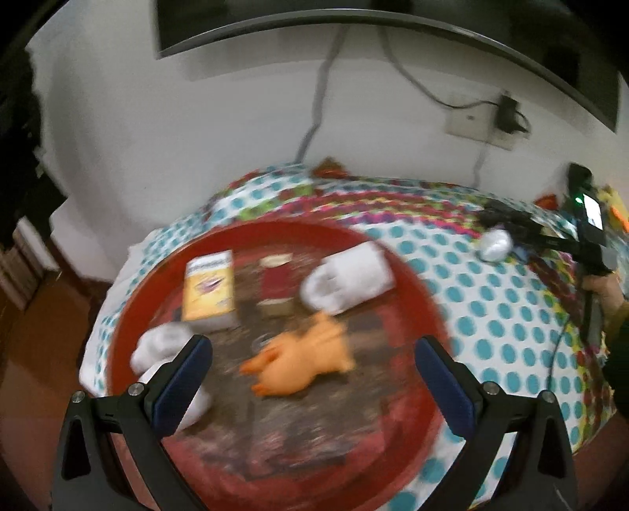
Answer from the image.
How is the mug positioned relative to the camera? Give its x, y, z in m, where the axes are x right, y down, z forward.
0.033, 0.010, 0.219
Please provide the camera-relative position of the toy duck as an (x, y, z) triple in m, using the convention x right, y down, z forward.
-0.008, 0.070, 0.170
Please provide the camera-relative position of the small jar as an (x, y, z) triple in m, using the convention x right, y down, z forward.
-0.038, 0.018, 0.236
